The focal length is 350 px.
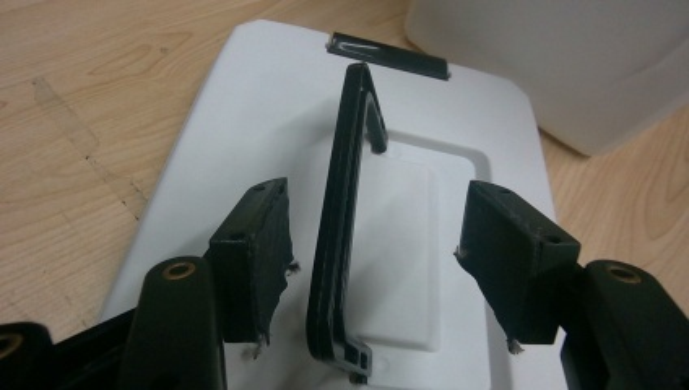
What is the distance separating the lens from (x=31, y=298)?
13.3 cm

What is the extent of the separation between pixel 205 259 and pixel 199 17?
0.679 ft

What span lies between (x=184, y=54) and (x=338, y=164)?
0.153m

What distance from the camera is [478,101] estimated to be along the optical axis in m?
0.193

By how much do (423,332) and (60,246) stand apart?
0.149 meters

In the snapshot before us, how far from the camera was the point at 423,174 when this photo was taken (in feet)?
0.541

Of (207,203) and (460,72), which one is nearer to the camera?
(207,203)

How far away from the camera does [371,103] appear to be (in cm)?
13.7

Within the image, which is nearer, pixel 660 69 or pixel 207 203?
pixel 207 203

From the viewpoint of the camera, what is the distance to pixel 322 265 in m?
0.090

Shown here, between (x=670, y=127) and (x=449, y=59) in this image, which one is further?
(x=670, y=127)

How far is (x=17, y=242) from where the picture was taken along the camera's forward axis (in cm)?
14.1

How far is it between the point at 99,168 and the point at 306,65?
0.364ft

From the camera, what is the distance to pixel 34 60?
18.4 cm

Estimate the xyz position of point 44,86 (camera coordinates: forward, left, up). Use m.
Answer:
(0.178, 0.152, 0.055)

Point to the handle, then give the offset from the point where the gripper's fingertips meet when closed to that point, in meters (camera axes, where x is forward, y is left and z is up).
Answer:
[342,220], offset (-0.016, 0.010, 0.001)

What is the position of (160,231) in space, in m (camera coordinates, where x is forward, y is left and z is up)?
(0.130, 0.068, -0.013)

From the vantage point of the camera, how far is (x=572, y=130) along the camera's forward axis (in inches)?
8.29
